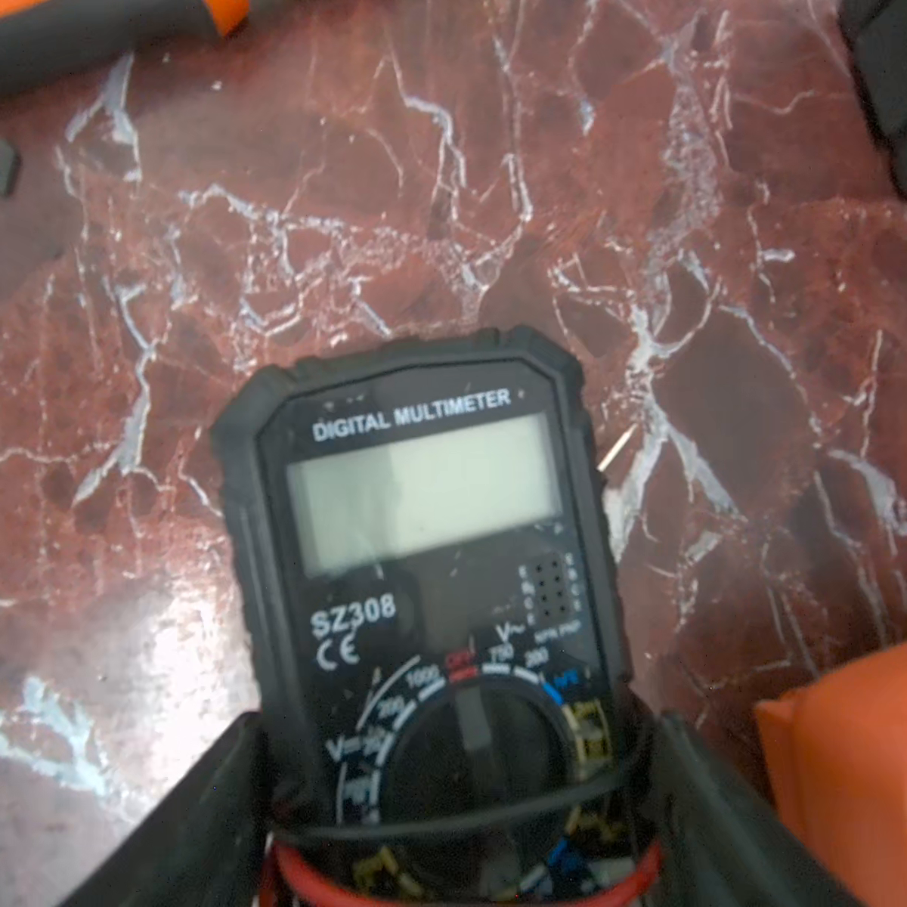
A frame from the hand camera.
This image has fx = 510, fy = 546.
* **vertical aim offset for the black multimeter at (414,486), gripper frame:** up 43 millimeters
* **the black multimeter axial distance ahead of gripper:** 12 millimeters
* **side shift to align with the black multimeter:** left 8 millimeters
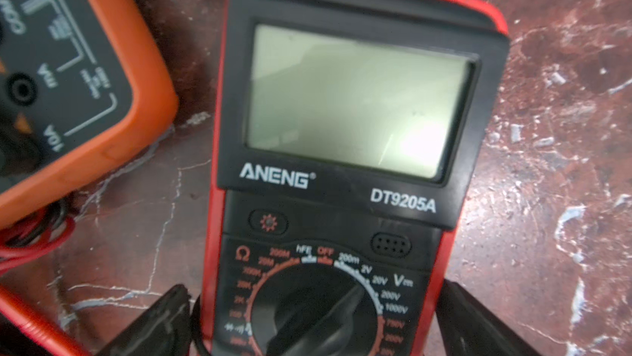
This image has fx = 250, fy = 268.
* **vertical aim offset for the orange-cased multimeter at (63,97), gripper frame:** up 65 millimeters
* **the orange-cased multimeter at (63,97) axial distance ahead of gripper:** 17 millimeters
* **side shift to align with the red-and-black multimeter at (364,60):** right 14 millimeters
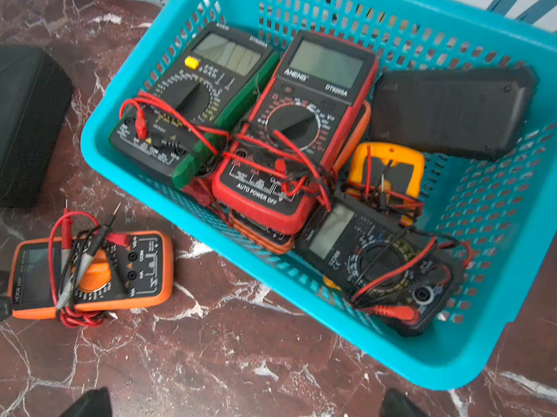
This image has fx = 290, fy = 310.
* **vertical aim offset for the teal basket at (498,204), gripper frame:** up 11 millimeters
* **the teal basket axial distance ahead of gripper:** 153 millimeters
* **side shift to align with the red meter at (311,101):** right 62 millimeters
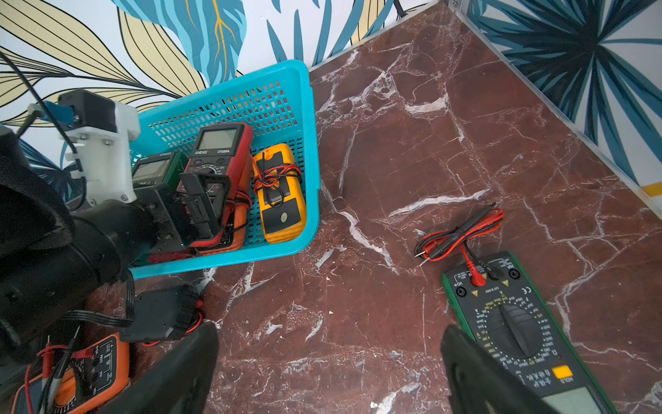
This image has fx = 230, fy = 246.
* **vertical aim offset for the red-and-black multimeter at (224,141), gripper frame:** up 8 millimeters
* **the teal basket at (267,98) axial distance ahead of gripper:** 341 millimeters
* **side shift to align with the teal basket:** left 96 millimeters
